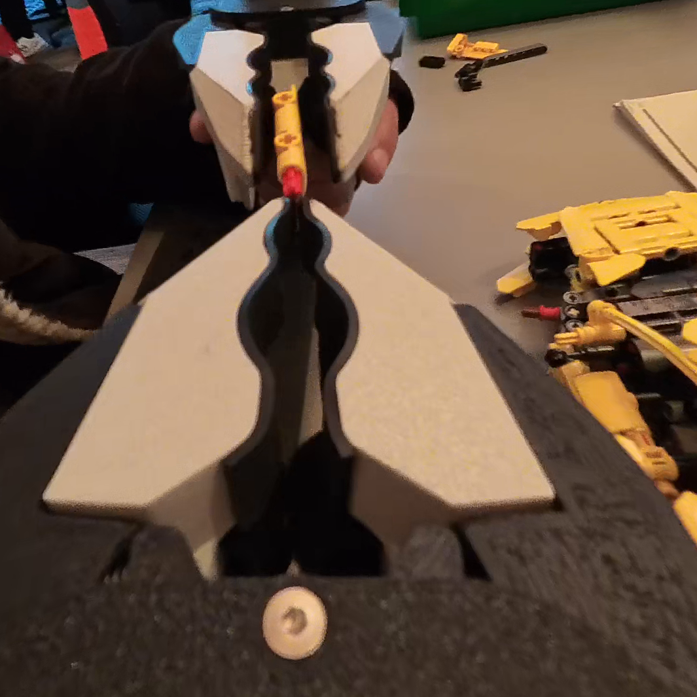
(1) Compared with pixel 641,185, is pixel 313,168 closer to the camera? (yes/no)
Solution: yes
(2) Relative to the camera, is pixel 554,247 farther off than pixel 164,420? (yes/no)
Solution: yes
(3) Quick one: depth of pixel 507,382 (millimetres)? Number only.
Solution: 84
(4) quick q: pixel 169,518 under 45 millimetres from the cam? (yes/no)
Solution: no
(5) In this picture, how far from the camera is pixel 578,311 (millimetres)? Number only.
Solution: 237
(6) Can you measure pixel 169,518 to pixel 578,311 (millimetres)? Number only.
Solution: 212
